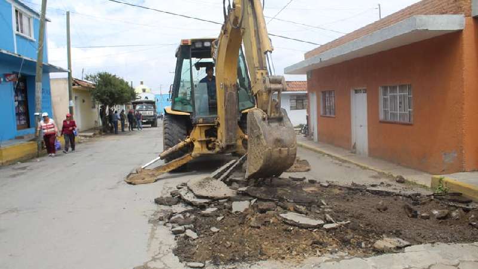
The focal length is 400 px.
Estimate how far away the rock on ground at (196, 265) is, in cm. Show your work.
Edge pixels: (185, 265), (204, 265)
Actual size ≈ 19.9 cm
Size in pixels = 204 - 185 = 19 px
Depth = focal length × actual size / size in pixels = 400 × 19.9 / 19 = 418.9 cm
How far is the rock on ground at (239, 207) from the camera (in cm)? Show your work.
Edge pixels: (231, 205), (250, 204)
Actual size ≈ 26.7 cm
Size in pixels = √((250 - 231)² + (205 - 204)²) = 19 px
Depth = focal length × actual size / size in pixels = 400 × 26.7 / 19 = 562.1 cm
